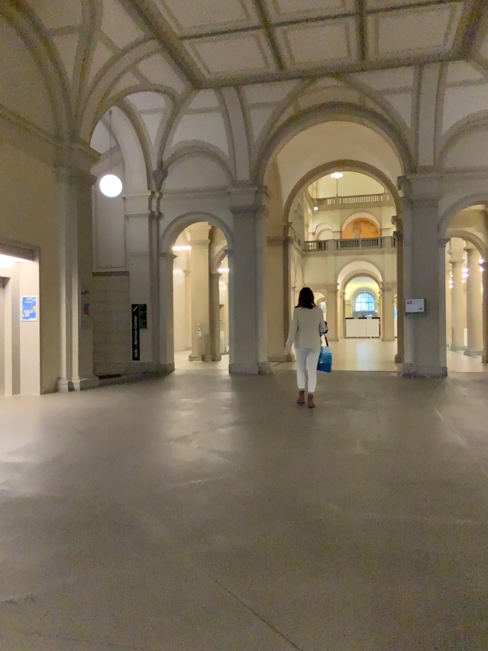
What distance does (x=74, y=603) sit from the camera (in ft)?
7.53

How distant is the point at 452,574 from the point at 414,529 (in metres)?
0.54

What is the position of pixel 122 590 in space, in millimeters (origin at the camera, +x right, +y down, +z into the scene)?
(-546, 1181, 2393)

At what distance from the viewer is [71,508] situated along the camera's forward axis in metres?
3.46

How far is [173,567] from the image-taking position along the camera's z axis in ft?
8.57

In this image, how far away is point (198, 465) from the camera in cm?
443

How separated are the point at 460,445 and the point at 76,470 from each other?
3372mm

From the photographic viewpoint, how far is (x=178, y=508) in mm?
3430

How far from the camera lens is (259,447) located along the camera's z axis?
4973mm

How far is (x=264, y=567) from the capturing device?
2600 mm

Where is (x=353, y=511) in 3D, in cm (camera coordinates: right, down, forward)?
(67, 116, 334)

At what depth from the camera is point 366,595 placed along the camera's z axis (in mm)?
2332

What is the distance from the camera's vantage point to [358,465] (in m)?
4.37

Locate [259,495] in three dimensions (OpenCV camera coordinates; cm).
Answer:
(10, 117, 366)
